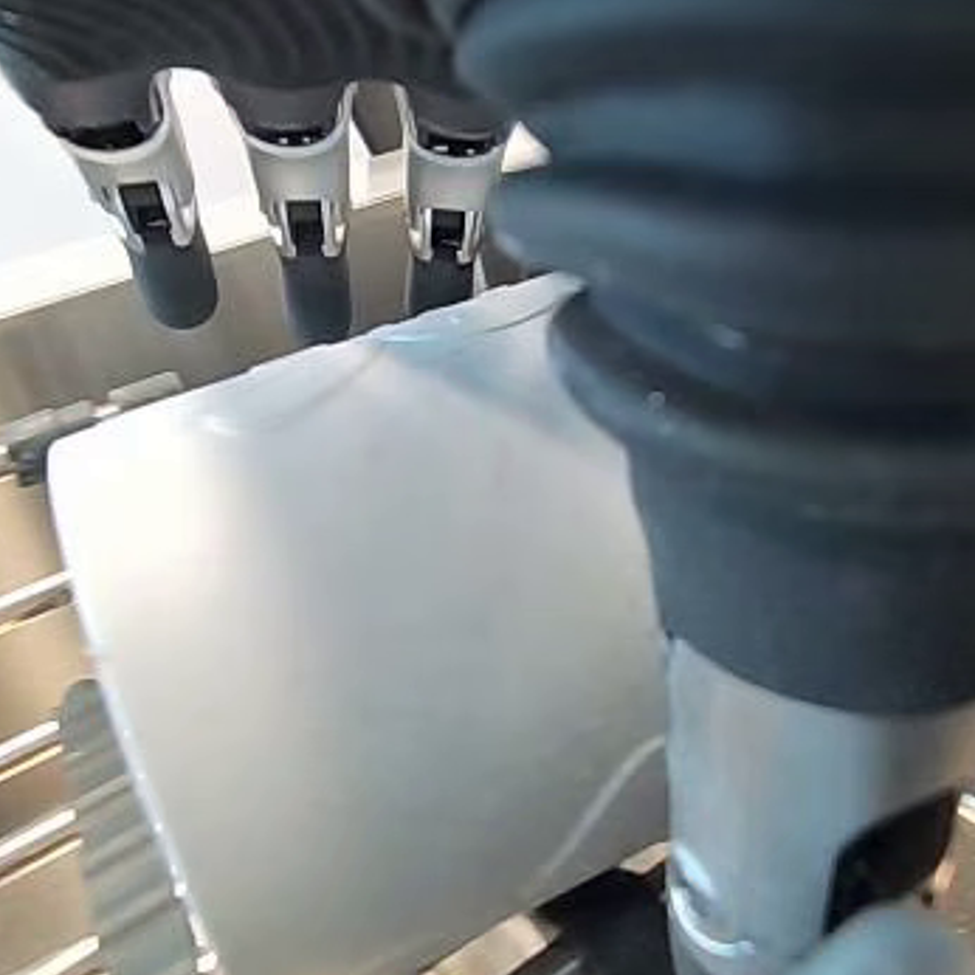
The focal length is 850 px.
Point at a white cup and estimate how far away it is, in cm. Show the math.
Position in the image: (359, 663)
Edges: (293, 356), (477, 934)
Span in pixels = sqrt((477 - 293)^2 + (934 - 356)^2) = 607 px
Real span: about 6.2 cm
Distance = focal length * real span / span in pixels = 850 * 6.2 / 607 = 8.7 cm
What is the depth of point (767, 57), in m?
0.046
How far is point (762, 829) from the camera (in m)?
0.075
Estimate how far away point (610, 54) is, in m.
0.050
